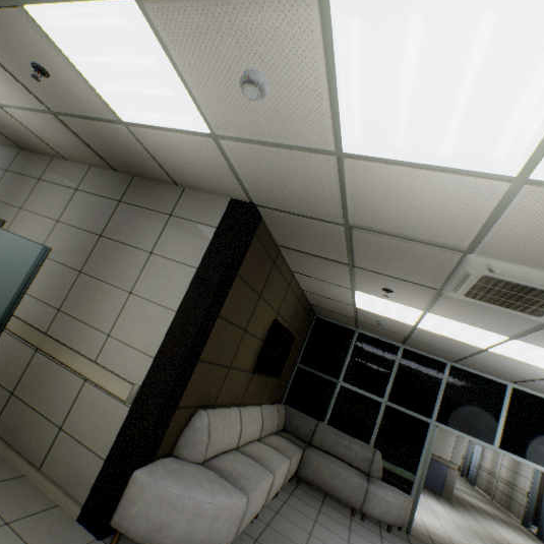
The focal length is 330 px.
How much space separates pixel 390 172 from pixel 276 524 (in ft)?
14.8

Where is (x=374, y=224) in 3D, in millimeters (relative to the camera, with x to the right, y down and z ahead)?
(872, -409, 2844)

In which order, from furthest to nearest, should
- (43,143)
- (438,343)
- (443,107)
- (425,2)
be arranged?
(438,343) > (43,143) > (443,107) > (425,2)

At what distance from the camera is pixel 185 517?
2673mm

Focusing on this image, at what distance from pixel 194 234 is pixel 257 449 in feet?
10.8

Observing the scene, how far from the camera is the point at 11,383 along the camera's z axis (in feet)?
11.2

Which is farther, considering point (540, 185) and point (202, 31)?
point (540, 185)

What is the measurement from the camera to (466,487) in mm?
15871

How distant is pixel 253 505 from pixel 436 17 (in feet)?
13.8

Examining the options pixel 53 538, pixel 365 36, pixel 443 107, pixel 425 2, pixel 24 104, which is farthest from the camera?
pixel 24 104

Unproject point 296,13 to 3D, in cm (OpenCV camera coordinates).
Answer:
(10, -112, 142)

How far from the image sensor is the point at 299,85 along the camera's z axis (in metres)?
1.78

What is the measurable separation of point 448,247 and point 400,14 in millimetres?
1908

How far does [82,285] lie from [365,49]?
3570 mm

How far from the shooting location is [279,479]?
178 inches

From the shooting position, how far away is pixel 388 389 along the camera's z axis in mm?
7001

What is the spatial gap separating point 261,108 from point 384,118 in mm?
747

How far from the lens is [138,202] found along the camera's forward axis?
3.86 metres

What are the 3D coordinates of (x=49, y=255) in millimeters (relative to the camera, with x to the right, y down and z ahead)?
(-2795, -202, 3941)

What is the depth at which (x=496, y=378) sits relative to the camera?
662 centimetres

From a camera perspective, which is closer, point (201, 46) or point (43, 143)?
point (201, 46)

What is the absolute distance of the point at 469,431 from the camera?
6443mm
